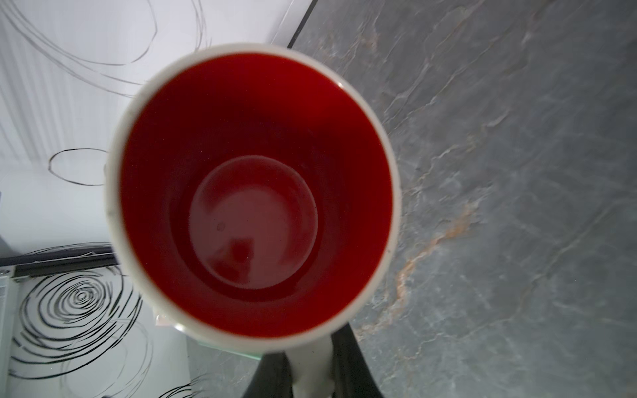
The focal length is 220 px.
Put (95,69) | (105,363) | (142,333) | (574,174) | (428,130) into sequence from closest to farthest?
(574,174)
(428,130)
(95,69)
(105,363)
(142,333)

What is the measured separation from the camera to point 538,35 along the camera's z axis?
12.3cm

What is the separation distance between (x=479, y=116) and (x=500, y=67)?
27mm

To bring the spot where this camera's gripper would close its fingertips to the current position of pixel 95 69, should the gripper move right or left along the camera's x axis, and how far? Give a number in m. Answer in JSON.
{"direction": "left", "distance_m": 0.286}

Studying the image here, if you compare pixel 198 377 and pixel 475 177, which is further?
pixel 198 377

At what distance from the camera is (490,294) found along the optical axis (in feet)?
0.451

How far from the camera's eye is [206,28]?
0.947ft

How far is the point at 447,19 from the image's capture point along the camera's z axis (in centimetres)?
15.6

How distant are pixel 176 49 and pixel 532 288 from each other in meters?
0.423

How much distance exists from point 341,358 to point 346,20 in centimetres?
26.7

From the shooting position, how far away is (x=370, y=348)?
0.660 feet

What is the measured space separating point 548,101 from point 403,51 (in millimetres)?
102

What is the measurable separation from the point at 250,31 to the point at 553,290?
0.384m

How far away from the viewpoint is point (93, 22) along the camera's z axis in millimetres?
253

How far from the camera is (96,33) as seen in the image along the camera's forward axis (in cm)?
26.2

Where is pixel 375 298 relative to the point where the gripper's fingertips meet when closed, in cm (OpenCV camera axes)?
(5.6, 3.2, 10.2)

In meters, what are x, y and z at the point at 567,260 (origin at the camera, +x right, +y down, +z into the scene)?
(0.132, 0.030, 0.114)

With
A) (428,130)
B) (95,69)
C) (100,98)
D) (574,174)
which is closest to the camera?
(574,174)

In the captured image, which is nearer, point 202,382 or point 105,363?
point 202,382

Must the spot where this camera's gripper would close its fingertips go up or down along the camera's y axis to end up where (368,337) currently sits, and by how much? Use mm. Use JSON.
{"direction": "down", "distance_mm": 67}

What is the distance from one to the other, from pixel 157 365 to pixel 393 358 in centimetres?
79.9

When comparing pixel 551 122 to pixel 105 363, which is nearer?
pixel 551 122

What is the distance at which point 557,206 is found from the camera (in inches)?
4.61

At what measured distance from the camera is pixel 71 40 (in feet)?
0.854

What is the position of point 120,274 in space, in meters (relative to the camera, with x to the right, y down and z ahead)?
(-0.615, 0.229, 0.714)

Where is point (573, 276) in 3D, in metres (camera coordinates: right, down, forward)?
(0.133, 0.037, 0.113)

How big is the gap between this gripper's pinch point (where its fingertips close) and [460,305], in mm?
114
